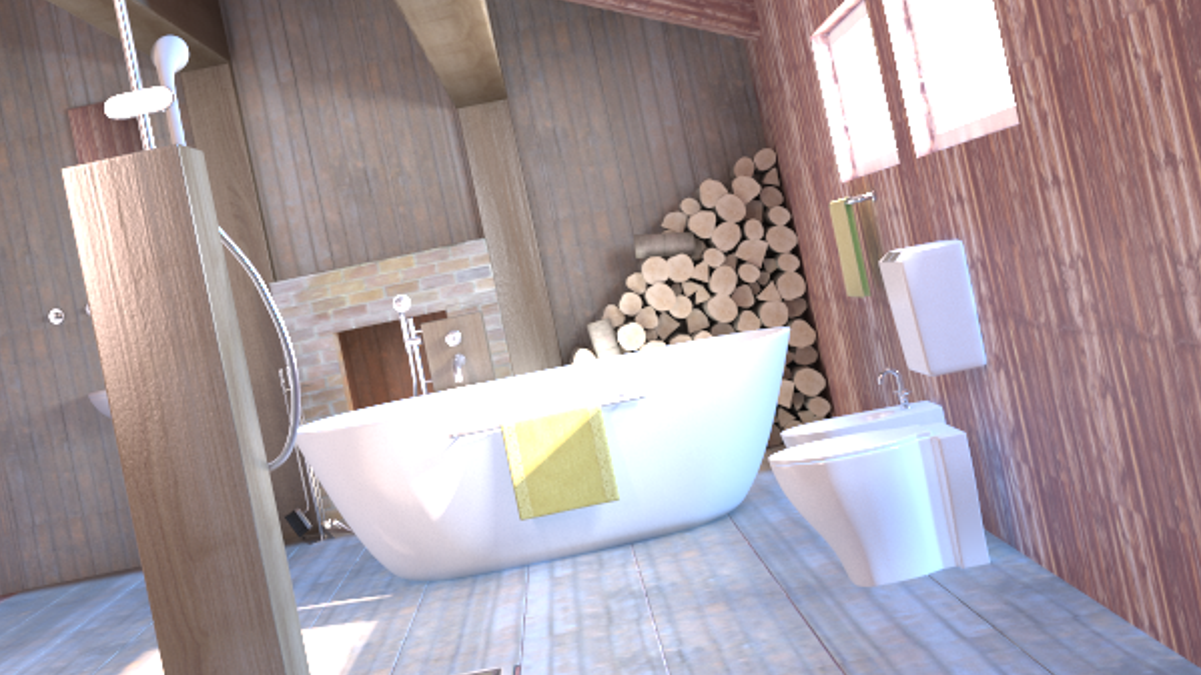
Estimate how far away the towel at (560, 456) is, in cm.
641.3
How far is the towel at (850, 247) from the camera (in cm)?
648.2
